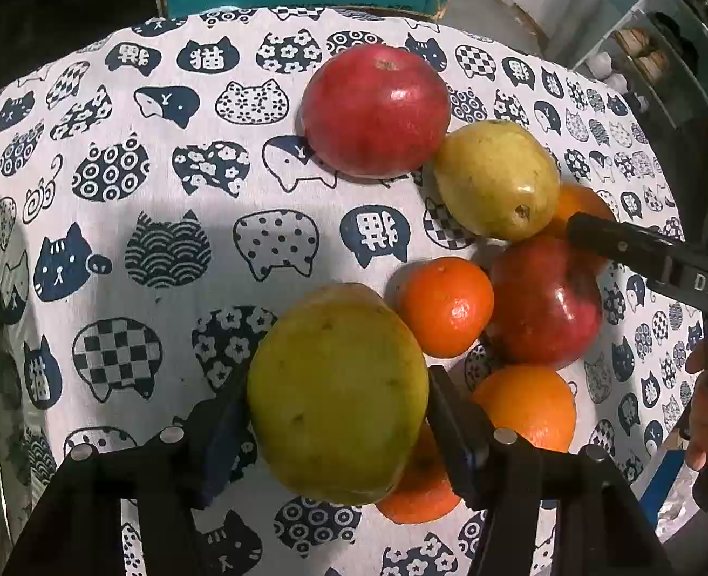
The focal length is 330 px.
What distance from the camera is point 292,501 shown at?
0.124 m

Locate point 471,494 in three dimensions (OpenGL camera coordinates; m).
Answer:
(0.029, -0.049, -0.065)

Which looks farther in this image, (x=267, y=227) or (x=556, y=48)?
(x=556, y=48)

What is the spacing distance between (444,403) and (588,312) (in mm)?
100

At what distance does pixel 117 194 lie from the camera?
0.388ft

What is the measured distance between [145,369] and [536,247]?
0.600ft

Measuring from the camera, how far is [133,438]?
0.329ft

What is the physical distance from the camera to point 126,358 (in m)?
0.108

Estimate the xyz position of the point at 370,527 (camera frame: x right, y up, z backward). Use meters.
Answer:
(0.010, -0.116, -0.130)

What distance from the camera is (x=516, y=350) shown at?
0.490ft

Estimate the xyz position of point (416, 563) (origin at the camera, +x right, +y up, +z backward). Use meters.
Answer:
(0.034, -0.140, -0.124)

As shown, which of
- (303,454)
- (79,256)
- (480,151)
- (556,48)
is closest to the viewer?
(303,454)

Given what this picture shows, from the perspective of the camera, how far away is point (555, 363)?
0.143m

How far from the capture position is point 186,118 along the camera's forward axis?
0.146 m

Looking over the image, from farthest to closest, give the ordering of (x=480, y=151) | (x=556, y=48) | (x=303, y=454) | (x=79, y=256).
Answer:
1. (x=556, y=48)
2. (x=480, y=151)
3. (x=79, y=256)
4. (x=303, y=454)

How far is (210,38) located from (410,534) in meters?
0.308

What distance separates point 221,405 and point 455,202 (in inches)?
5.44

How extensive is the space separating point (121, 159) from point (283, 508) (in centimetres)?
17.7

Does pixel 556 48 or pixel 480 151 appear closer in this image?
pixel 480 151

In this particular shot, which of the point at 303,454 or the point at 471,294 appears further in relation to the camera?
the point at 471,294

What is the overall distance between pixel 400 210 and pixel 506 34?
1.389 meters

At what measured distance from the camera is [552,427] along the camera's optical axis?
11.3 cm

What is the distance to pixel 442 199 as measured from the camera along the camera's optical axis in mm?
172
